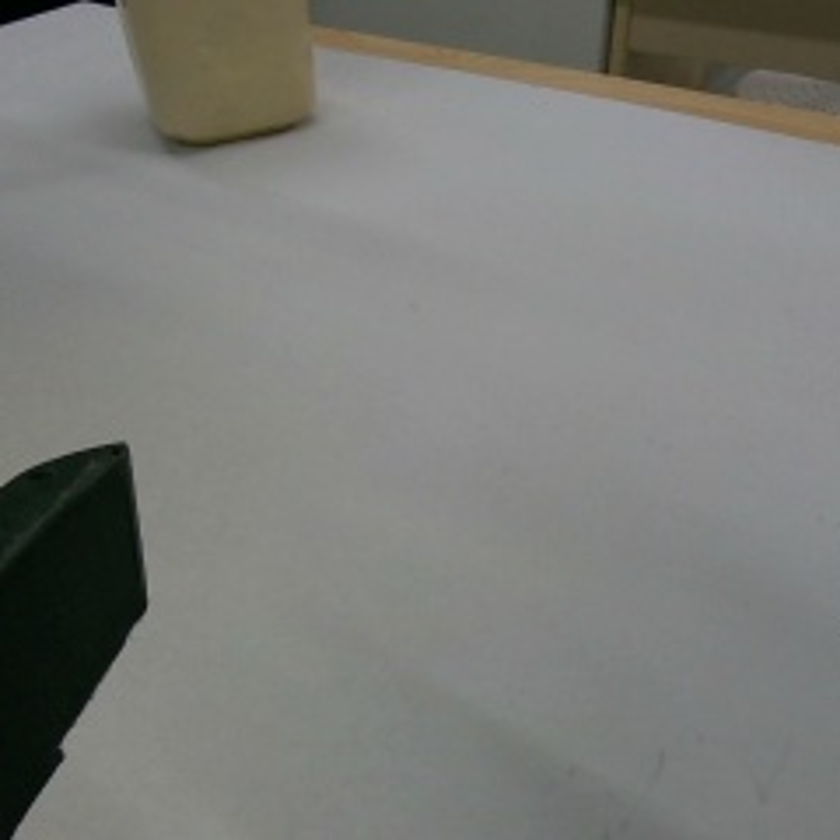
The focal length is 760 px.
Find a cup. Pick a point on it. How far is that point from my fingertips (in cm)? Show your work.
Where the fingertips would meet: at (485, 463), depth ~ 11.2 cm
Cup: at (215, 64), depth ~ 34.7 cm
Ahead = object depth - fingertip depth = 34.7 - 11.2 = 23.5 cm
Right of the fingertips ~ -10.5 cm
Down from the fingertips ~ -16.9 cm
Distance = sqrt(ahead**2 + right**2 + down**2) = sqrt(23.5**2 + (-10.5)**2 + (-16.9)**2) = 30.8 cm
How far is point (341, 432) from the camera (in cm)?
21.9
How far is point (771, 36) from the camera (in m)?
1.241
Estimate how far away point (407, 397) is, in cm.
23.0
